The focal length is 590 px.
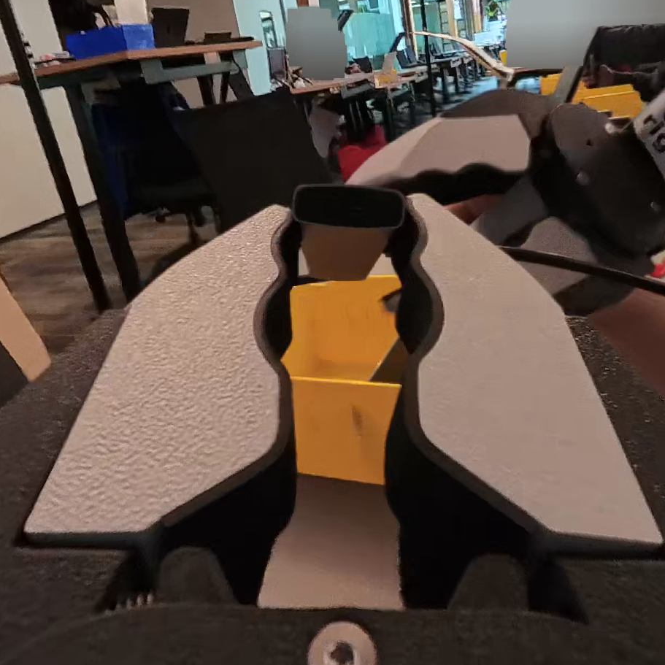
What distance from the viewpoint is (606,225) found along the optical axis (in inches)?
8.99

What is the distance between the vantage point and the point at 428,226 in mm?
112

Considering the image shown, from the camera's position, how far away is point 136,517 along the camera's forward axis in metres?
0.068

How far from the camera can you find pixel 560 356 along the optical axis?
86 mm

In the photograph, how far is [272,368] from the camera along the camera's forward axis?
0.086 metres

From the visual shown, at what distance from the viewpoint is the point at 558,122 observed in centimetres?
23.7

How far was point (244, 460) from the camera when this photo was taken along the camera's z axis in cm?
7.4

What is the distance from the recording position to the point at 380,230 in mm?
116

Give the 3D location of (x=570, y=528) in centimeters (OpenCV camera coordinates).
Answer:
(2.6, 2.0, 6.7)

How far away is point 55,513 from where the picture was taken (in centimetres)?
6.9
